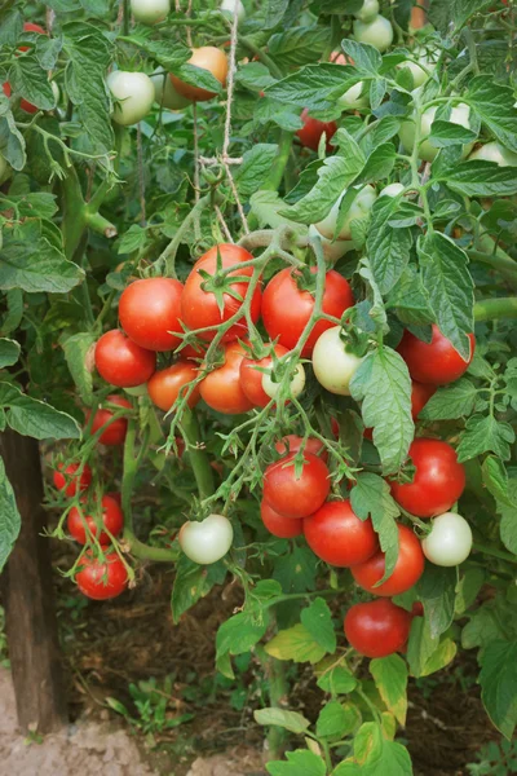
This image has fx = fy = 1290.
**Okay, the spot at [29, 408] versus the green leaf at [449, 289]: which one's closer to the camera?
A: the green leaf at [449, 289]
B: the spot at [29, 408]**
A: the green leaf at [449, 289]

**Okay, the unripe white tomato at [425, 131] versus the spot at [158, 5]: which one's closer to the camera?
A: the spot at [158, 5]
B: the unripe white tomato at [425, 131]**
B: the unripe white tomato at [425, 131]

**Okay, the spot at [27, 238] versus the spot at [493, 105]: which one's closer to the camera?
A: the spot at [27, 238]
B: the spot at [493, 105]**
B: the spot at [493, 105]

